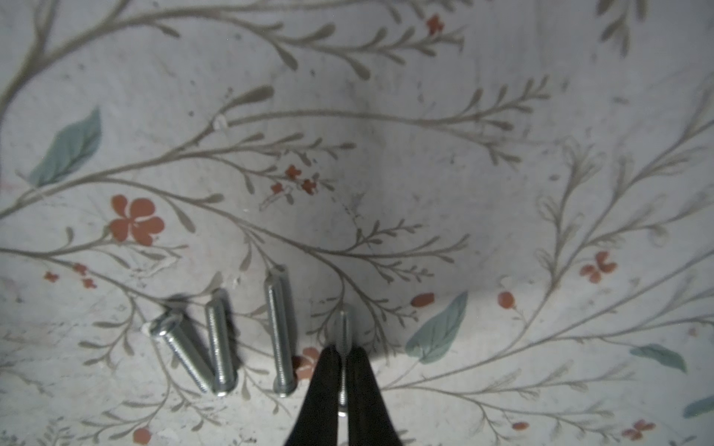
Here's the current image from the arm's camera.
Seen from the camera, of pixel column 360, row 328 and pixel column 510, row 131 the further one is pixel column 360, row 328.
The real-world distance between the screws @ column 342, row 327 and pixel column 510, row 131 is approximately 0.080 m.
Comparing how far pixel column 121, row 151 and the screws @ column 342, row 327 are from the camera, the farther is the screws @ column 342, row 327.
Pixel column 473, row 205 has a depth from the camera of 0.079 m.
